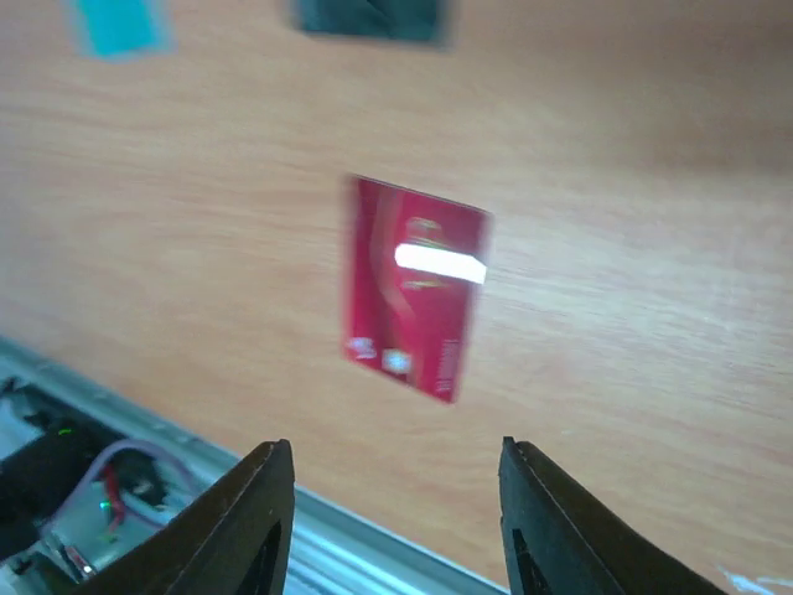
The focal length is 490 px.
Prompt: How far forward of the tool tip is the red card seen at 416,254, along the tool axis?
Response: Something like 3.5 inches.

